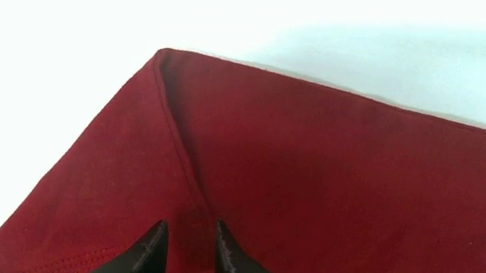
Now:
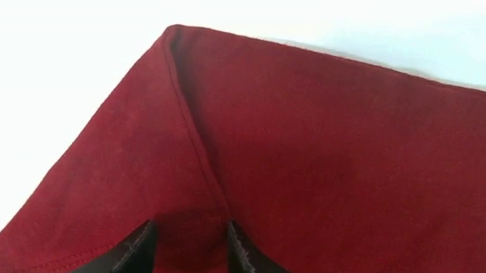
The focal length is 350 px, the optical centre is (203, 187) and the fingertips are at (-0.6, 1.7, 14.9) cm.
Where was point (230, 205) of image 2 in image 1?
[212, 213]
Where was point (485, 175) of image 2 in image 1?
[440, 191]
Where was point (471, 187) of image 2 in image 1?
[428, 201]
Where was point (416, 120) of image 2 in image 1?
[381, 140]
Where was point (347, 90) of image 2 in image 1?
[320, 112]
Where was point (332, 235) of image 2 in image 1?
[308, 244]
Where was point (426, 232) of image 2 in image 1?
[390, 242]
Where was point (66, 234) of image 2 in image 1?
[55, 239]
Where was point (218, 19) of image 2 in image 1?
[205, 43]
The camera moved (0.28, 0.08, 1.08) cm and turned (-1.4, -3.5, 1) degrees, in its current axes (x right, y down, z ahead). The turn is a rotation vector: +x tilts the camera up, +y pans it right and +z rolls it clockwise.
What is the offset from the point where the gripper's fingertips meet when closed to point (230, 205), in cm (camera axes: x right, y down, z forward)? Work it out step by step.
Match in image 1: (212, 213)
Lens distortion: small
With the camera's turn undone = (212, 213) rotated by (1.4, 3.5, -1) degrees = (234, 204)
Disparity in x = 234 − 230 = 4 px, too small to triangulate
Depth ≈ 14.9 cm
Right of the camera = (x − centre x) × depth / focal length = (230 − 203) × 14.9 / 350 = 1.1 cm
Down from the camera = (y − centre y) × depth / focal length = (205 − 187) × 14.9 / 350 = 0.8 cm
Offset = (right, down, depth) − fingertips = (1.1, 0.8, 14.9) − (-0.6, 1.7, 14.9) = (1.7, -0.9, 0.0) cm
Between the fingers? maybe
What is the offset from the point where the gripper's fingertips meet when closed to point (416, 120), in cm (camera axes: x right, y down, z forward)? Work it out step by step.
Match in image 1: (381, 140)
Lens distortion: small
With the camera's turn undone = (381, 140) rotated by (1.4, 3.5, -1) degrees = (409, 126)
Disparity in x = 409 − 416 = -7 px, too small to triangulate
Depth ≈ 13.5 cm
Right of the camera = (x − centre x) × depth / focal length = (416 − 203) × 13.5 / 350 = 8.2 cm
Down from the camera = (y − centre y) × depth / focal length = (120 − 187) × 13.5 / 350 = -2.6 cm
Offset = (right, down, depth) − fingertips = (8.2, -2.6, 13.5) − (-0.6, 1.7, 14.9) = (8.8, -4.3, -1.4) cm
Between the fingers? no
